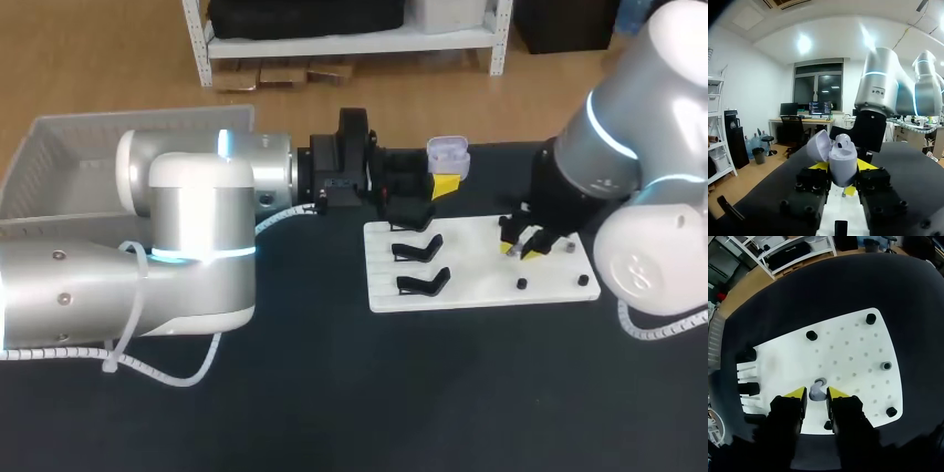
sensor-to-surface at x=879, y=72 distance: 0.19 metres
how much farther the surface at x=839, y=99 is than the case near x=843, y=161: 2.82 metres
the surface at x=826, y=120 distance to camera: 2.23 metres
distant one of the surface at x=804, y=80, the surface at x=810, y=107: the surface at x=804, y=80
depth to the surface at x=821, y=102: 2.56 metres
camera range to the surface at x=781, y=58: 2.47 metres
